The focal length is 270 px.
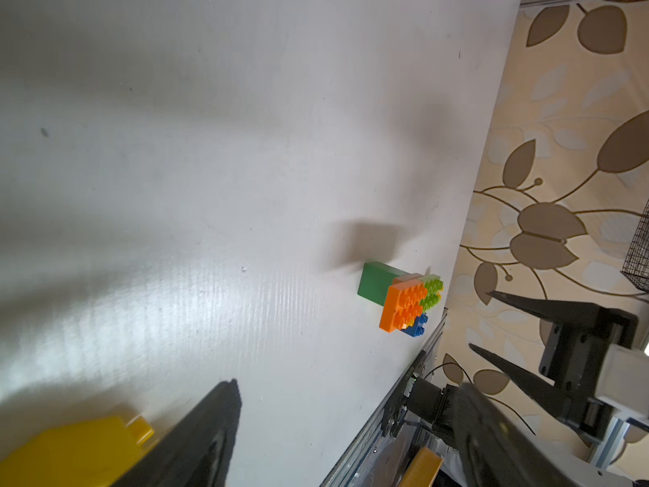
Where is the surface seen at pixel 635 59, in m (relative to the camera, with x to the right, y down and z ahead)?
(0.610, -0.339, 0.477)

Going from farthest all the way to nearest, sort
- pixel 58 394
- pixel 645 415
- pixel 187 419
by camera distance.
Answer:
1. pixel 645 415
2. pixel 58 394
3. pixel 187 419

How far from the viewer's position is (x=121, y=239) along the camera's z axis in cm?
10.6

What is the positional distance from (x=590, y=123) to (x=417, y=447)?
920 mm

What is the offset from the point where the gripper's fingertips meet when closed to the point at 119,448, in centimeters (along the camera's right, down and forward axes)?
(-8.4, 2.1, 1.3)

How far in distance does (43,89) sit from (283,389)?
0.201 m

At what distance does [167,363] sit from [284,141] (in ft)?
0.385

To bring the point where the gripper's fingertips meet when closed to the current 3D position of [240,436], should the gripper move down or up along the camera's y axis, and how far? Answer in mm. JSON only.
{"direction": "down", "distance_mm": 71}

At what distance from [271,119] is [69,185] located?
3.30 inches

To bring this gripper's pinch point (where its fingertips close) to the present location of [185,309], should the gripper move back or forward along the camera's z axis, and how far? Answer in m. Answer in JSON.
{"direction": "forward", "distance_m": 0.038}

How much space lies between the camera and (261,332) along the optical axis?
0.579ft

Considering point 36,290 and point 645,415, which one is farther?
point 645,415

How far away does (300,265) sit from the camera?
189 mm

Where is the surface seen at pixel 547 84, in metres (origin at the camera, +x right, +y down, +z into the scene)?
(0.502, -0.334, 0.564)

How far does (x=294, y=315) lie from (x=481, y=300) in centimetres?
69.4

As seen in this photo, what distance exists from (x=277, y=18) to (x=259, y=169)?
0.215ft

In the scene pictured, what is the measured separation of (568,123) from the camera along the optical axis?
0.551m

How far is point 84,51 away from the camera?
0.086m

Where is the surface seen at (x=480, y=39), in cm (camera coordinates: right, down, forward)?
(22.7, -27.6, 37.2)

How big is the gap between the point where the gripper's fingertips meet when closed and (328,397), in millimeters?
207

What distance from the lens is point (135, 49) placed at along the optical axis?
95 millimetres

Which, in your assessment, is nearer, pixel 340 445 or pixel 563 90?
pixel 340 445

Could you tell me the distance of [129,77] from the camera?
95mm

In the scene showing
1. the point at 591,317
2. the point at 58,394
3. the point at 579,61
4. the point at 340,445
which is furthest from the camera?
the point at 579,61

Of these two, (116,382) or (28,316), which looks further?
(116,382)

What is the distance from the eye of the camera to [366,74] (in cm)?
19.1

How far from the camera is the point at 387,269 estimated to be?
265 millimetres
